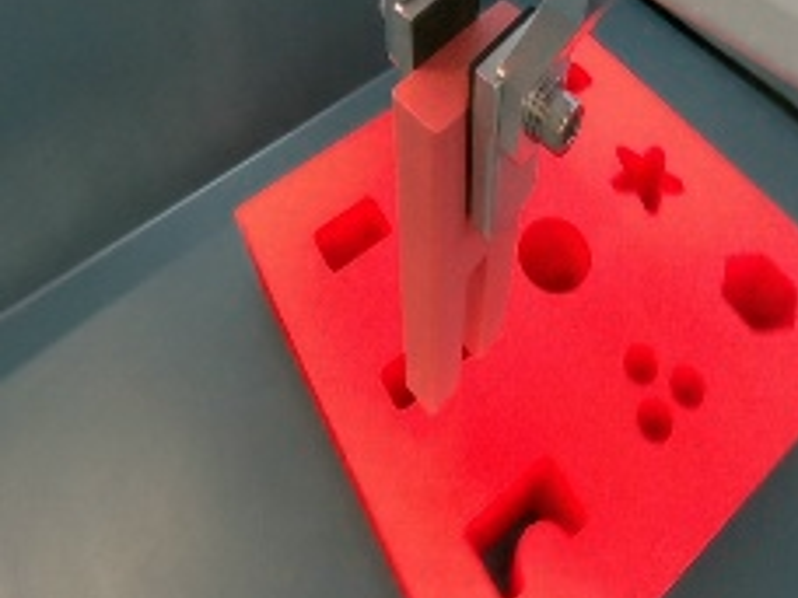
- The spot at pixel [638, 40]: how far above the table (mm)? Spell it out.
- Zero millimetres
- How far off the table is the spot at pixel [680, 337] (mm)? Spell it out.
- Fifty millimetres
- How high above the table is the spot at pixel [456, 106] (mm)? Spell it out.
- One hundred eighty millimetres
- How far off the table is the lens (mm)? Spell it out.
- Two hundred fifty-nine millimetres
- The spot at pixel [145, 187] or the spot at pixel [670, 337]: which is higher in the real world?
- The spot at pixel [670, 337]
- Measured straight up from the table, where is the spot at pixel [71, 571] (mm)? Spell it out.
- Zero millimetres
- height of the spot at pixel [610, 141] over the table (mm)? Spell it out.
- Fifty millimetres
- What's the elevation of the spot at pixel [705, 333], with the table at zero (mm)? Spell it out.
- Fifty millimetres
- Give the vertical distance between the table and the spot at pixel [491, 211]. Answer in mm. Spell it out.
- One hundred fifty-seven millimetres
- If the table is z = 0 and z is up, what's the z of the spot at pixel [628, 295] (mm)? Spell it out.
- Fifty millimetres
